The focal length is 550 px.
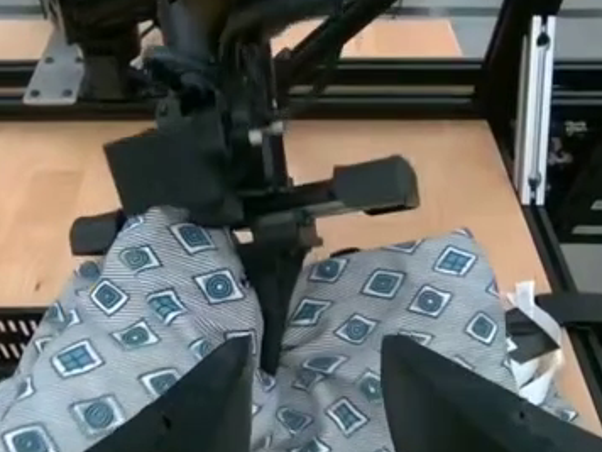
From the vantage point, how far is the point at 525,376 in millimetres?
323

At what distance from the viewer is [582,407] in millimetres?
357

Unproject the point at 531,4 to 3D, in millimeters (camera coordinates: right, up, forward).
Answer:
(187, 180, 466)

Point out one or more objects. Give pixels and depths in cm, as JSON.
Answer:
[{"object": "cloth", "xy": [306, 314], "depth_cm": 30.4}]

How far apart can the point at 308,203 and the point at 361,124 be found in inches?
12.06

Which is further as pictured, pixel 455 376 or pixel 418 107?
pixel 418 107

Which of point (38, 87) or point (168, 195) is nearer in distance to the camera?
point (168, 195)

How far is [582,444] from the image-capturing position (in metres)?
0.063

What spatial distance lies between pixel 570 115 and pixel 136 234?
485 mm

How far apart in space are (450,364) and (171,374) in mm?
146

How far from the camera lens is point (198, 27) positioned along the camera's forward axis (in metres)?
0.236

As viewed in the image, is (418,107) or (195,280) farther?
(418,107)

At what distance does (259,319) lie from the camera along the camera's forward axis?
25.5cm

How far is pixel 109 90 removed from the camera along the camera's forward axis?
511 millimetres

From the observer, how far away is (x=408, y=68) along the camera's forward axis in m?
0.567

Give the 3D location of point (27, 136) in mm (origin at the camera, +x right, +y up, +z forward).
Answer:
(-260, 85, 509)

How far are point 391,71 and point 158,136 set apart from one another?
1.296ft

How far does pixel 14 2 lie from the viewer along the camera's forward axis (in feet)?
7.756
